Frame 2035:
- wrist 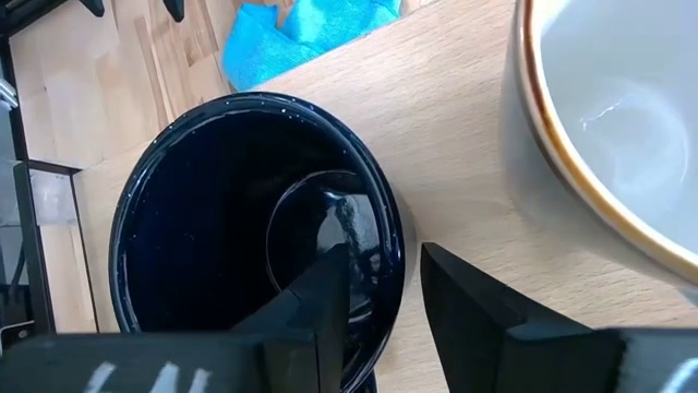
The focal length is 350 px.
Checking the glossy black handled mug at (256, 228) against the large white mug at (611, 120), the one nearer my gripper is the glossy black handled mug.
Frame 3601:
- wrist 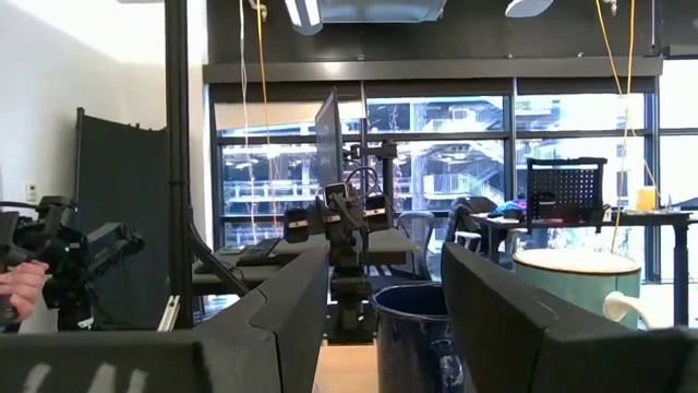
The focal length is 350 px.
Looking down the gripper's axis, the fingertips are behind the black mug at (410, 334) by 114 millimeters.
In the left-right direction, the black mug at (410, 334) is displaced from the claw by 31 millimeters right.
